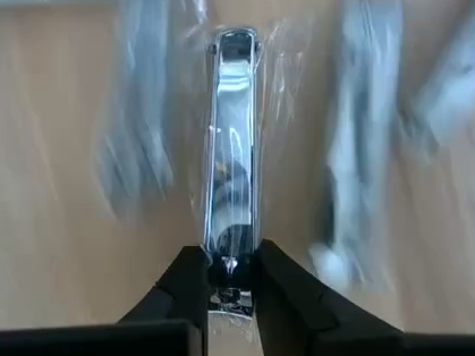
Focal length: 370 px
To pick up the silver nail clipper at (231, 239), how wide is it across? Answer: roughly 14 millimeters
Could you estimate how far the silver nail clipper at (231, 239) is from the camera? Answer: roughly 99 millimeters
How long is the silver nail clipper at (231, 239) physically? Answer: roughly 76 millimeters
